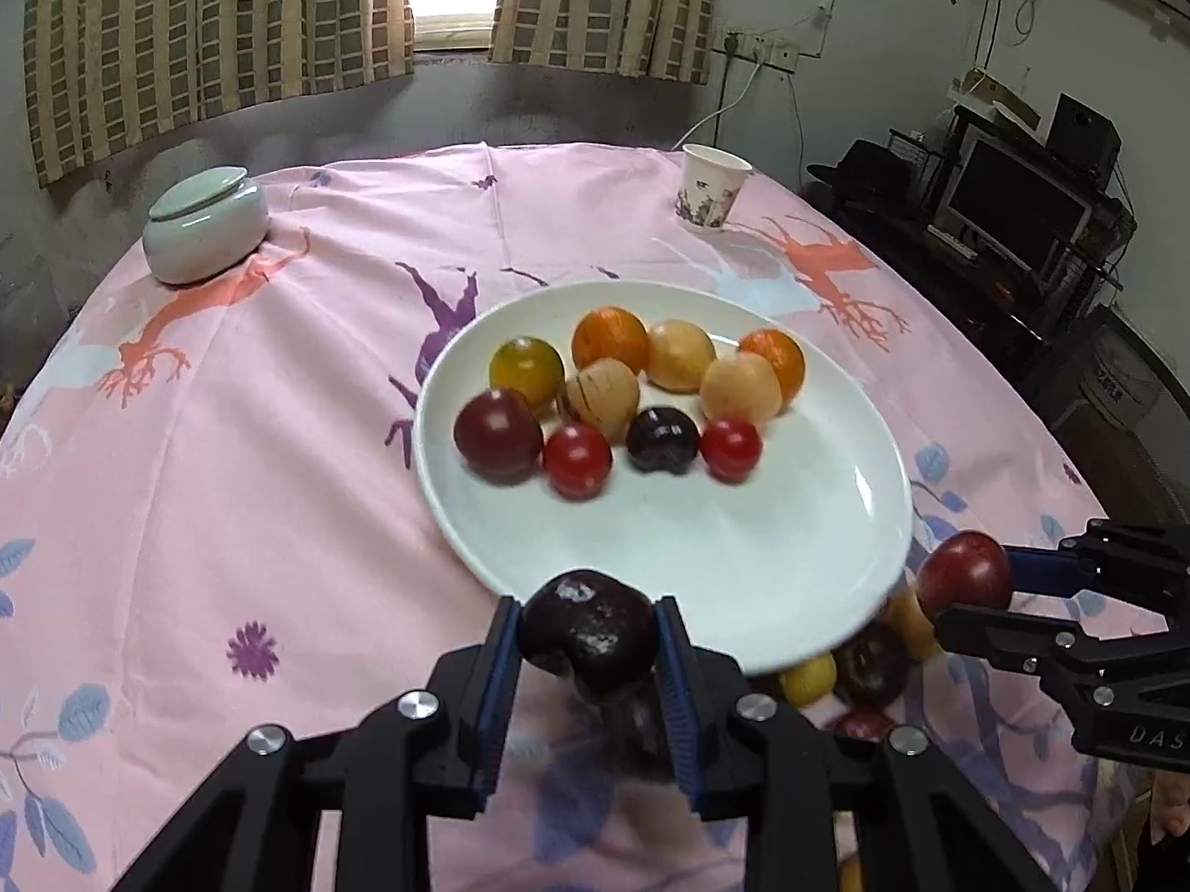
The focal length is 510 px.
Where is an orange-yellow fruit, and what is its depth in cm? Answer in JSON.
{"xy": [610, 331], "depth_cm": 26.3}
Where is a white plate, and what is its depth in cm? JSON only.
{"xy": [777, 565], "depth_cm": 22.8}
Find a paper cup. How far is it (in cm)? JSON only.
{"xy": [712, 173], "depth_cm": 41.5}
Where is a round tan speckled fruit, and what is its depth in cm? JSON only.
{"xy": [740, 387], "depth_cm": 25.3}
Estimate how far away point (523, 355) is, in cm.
24.6
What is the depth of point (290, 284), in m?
0.338
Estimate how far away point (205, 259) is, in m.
0.342
